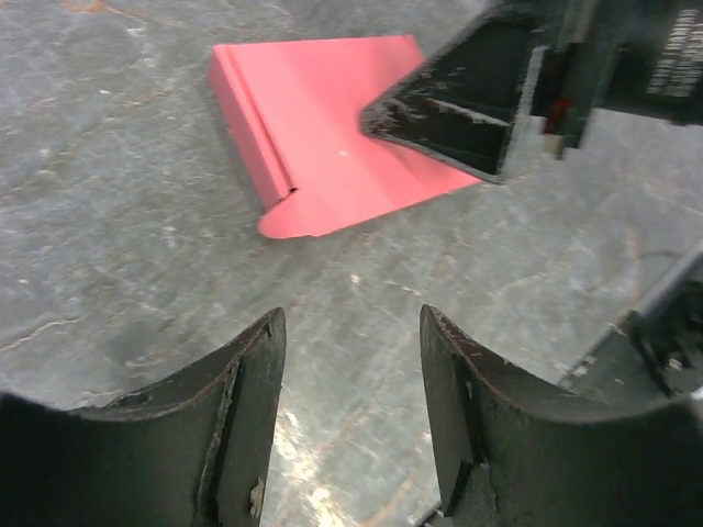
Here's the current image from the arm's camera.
Prompt: Can you tell if the spot at pixel 406,183 is closer to the camera than the spot at pixel 19,333? (Y/N)
Response: N

Prompt: Find the distance between the spot at pixel 493,251 and the camera. Round it. Write numbers in words.
Response: twenty-nine centimetres

Prompt: So how far is the spot at pixel 348,467 from the spot at pixel 19,333? Round it. Write numbers in words.
Response: fifteen centimetres

Prompt: What distance is the spot at pixel 364,486 from the camera at? Round it. Write numbers in words.
Response: twenty-one centimetres

Prompt: Estimate the camera's range to the spot at pixel 670,226. Round it. Write numbers in words.
Response: forty-two centimetres

Prompt: Depth reading at the spot at pixel 348,467? Round it. Write numbers in words.
Response: twenty centimetres

Prompt: What is the distance between the camera and the spot at pixel 448,462? Round it. Write numbers in words.
Response: ten centimetres

Prompt: Let me check the distance from the spot at pixel 364,486 to the spot at pixel 670,226. Round it. Write numbers in words.
Response: forty centimetres

